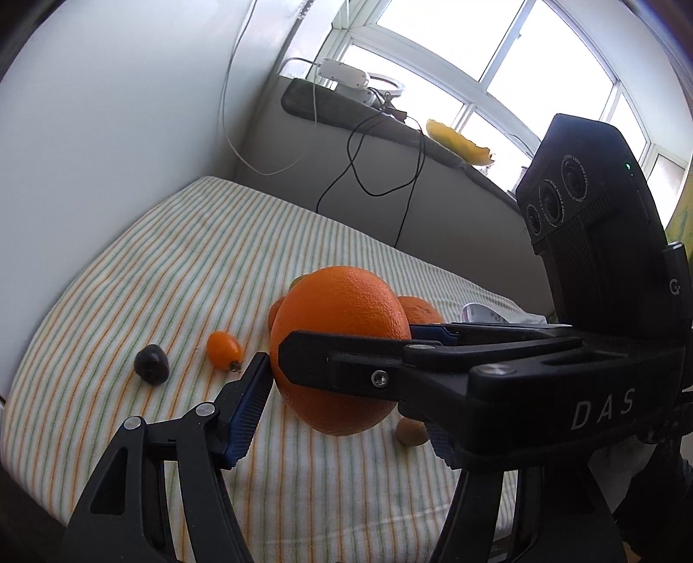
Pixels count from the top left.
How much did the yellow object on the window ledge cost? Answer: The photo can't show what the yellow object cost, so I can't tell.
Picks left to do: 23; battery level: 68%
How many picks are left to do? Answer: There are 23 picks left to do.
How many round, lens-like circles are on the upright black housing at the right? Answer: There are three round, lens-like circles on it.
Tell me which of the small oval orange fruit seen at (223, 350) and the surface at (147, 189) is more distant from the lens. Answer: The surface at (147, 189)
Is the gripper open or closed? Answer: Closed around an orange fruit.
